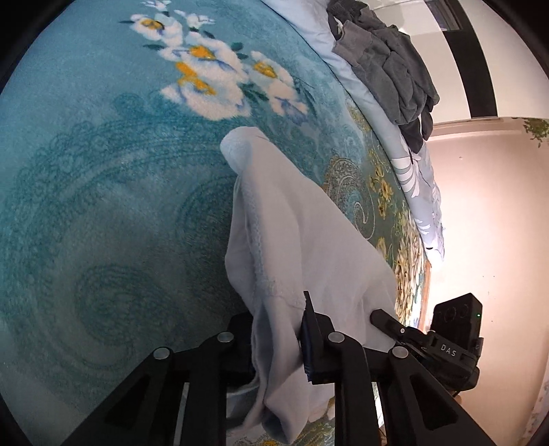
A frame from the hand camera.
Prompt: Is the teal floral blanket at x=103, y=172 in front of the light blue quilt at x=412, y=172, as seen from the camera?
Response: yes

Prompt: Which is the far one, the point at x=414, y=297 or the point at x=173, y=154?
Response: point at x=414, y=297

Prompt: I'd like to know which is nearer the camera: the point at x=258, y=103 or the point at x=198, y=359.
Response: point at x=198, y=359

